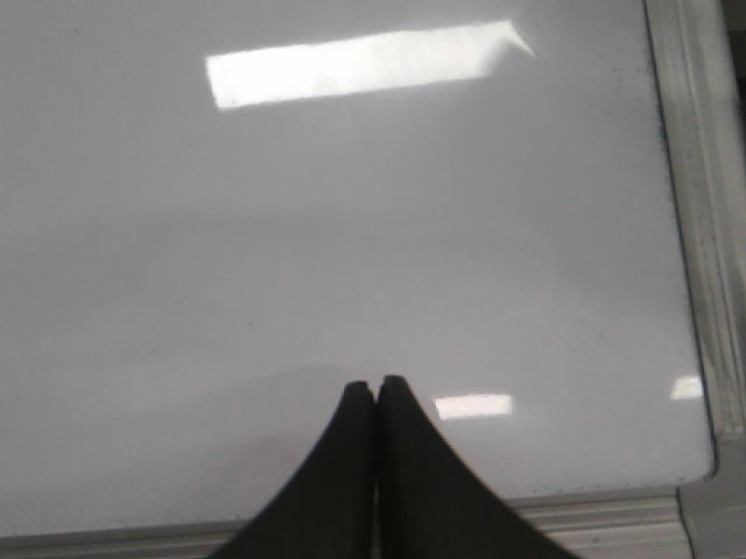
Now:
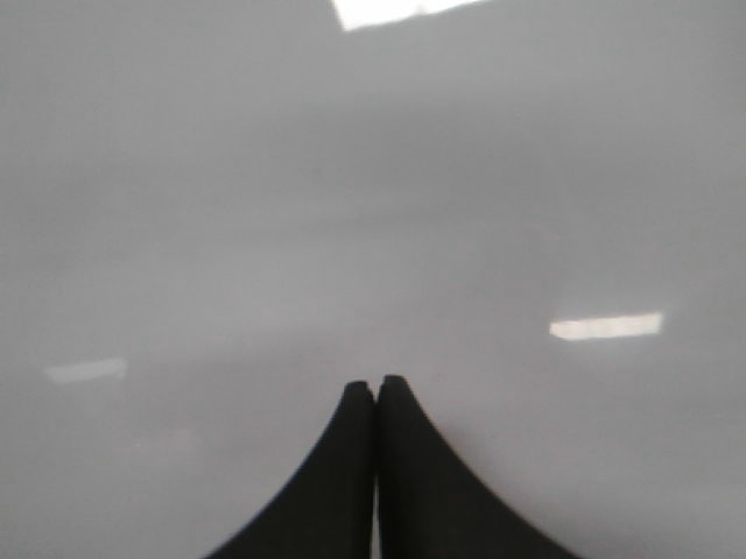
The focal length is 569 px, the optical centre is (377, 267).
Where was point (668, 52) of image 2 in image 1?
out of view
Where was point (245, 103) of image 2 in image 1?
out of view
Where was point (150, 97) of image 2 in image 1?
out of view
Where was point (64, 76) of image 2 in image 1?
out of view
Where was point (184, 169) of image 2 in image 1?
out of view
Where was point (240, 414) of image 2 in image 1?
out of view
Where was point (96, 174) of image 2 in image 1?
out of view
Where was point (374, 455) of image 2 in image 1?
on the gripper
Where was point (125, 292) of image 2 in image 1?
out of view
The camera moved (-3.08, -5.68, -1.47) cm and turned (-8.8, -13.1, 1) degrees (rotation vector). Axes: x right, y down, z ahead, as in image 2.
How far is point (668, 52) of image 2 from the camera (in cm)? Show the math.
Same point in image 1: out of view, so can't triangulate
Depth ≈ 14.9 cm
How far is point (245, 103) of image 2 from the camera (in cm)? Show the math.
Same point in image 1: out of view, so can't triangulate
Depth ≈ 17.4 cm
